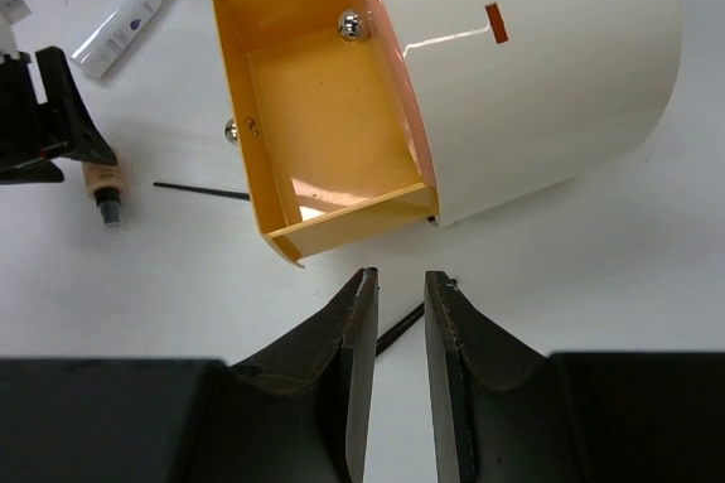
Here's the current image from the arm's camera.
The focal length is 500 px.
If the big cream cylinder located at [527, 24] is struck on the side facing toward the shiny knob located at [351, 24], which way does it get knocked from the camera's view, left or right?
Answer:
right
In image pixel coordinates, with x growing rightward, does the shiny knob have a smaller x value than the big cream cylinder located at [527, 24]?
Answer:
yes
